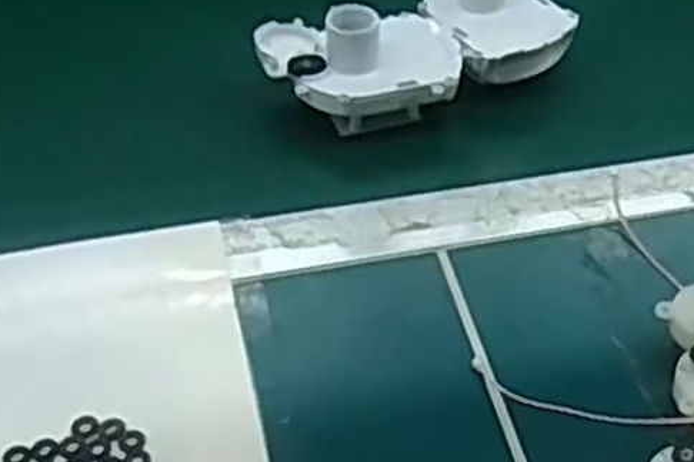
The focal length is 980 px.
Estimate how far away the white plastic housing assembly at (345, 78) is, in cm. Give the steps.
Endpoints: (270, 78), (455, 38)
Real size ≈ 10.1 cm
Size in the image = √((455 - 270)² + (78 - 38)²) = 189 px
Distance = focal length · real size / size in the image = 980 · 10.1 / 189 = 52.4 cm
